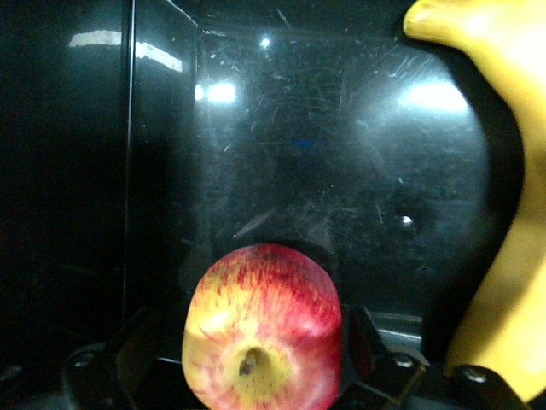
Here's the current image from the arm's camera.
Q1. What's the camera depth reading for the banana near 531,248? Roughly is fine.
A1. I'd say 5 in.

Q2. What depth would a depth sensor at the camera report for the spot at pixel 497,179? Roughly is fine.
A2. It's roughly 6 in from the lens.

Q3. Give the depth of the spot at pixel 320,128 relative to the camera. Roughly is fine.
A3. About 6 in from the camera.

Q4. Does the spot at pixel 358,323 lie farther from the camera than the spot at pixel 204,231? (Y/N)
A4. N

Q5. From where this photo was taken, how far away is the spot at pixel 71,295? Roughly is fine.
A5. I'd say 8 in.

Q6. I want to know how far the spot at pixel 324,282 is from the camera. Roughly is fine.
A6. Approximately 6 in.

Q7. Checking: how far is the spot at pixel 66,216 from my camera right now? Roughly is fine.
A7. Close to 7 in.

